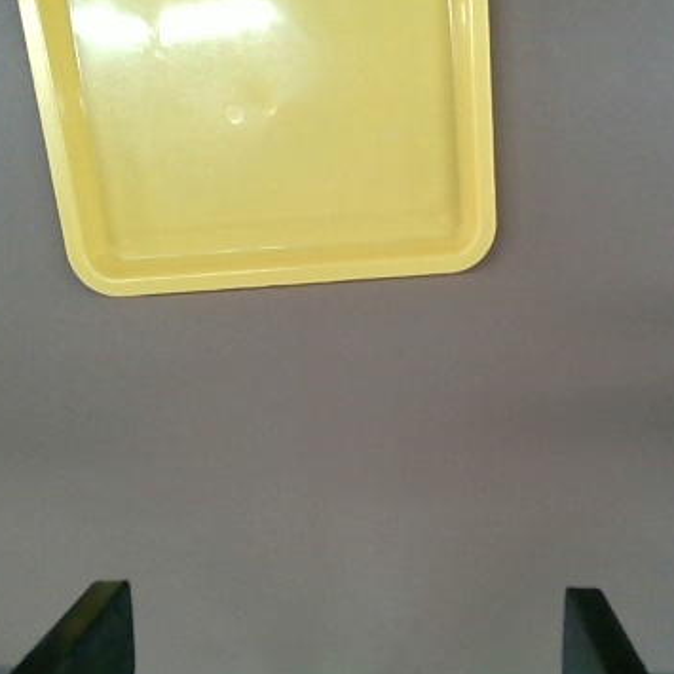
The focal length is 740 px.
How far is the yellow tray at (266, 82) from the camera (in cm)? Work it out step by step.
Physical size ≈ 33.5 cm
Opposite edges: (40, 113), (489, 81)
Size in the image = √((489 - 40)² + (113 - 81)²) = 450 px
Distance = focal length × physical size / size in the image = 740 × 33.5 / 450 = 55.1 cm
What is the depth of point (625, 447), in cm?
64.7
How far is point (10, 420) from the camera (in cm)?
63.7
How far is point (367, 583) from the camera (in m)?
0.683
